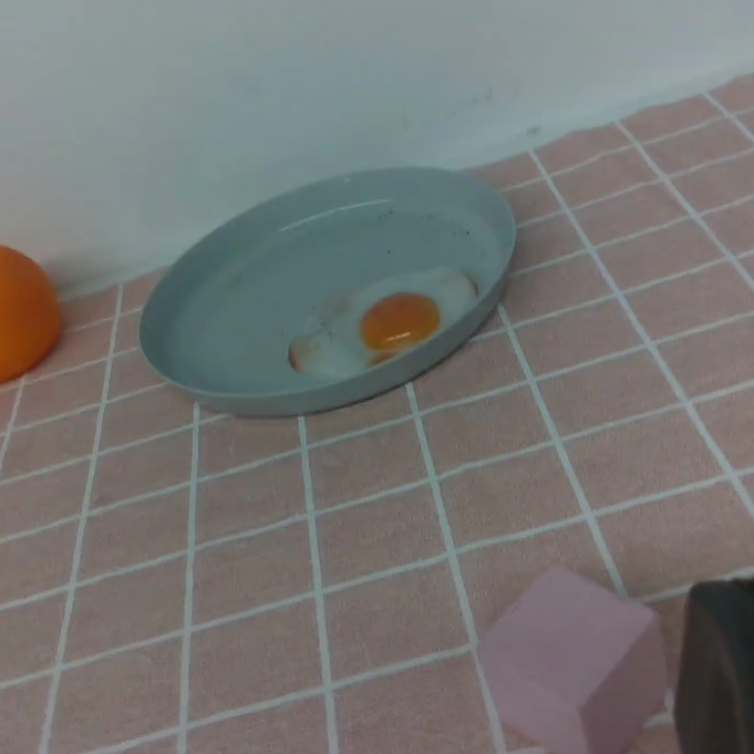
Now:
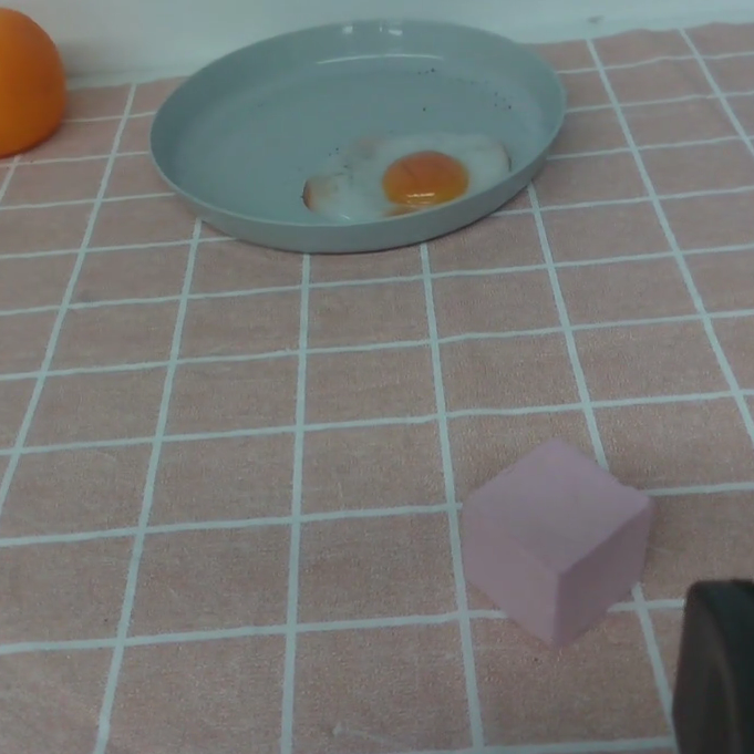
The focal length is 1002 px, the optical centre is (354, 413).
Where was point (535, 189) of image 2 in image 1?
[504, 308]
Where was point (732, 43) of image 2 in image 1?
[667, 126]
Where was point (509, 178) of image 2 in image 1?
[479, 303]
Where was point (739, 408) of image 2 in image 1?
[736, 490]
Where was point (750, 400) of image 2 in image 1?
[745, 479]
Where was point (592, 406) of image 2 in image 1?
[595, 515]
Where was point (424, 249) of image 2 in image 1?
[410, 388]
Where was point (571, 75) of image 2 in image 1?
[519, 190]
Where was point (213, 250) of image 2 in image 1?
[214, 430]
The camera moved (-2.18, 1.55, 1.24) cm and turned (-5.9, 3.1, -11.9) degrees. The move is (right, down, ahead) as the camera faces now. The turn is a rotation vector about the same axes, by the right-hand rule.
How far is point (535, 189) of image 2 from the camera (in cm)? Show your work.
In image 1: (504, 308)
Lens distortion: small
Corrected for the turn = (504, 308) rotated by (5.9, -3.1, 11.9) degrees = (480, 232)
Parallax in x = 480 − 535 = -55 px
Pixels from centre = 480 − 354 = 126 px
Depth = (focal length × move right − pixels from centre × move ahead) / parallax = (1002 × (-2.18) − 126 × 1.24) / (-55) = (-2184.36 − 156.24) / (-55) = -2340.6 / (-55) = 42.6 cm
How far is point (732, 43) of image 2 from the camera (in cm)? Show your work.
In image 1: (667, 126)
Lens distortion: small
Corrected for the turn = (667, 126) rotated by (5.9, -3.1, 11.9) degrees = (681, 85)
Parallax in x = 681 − 732 = -51 px
Pixels from centre = 681 − 354 = 327 px
Depth = (focal length × move right − pixels from centre × move ahead) / parallax = (1002 × (-2.18) − 327 × 1.24) / (-51) = (-2184.36 − 405.48) / (-51) = -2589.84 / (-51) = 50.8 cm
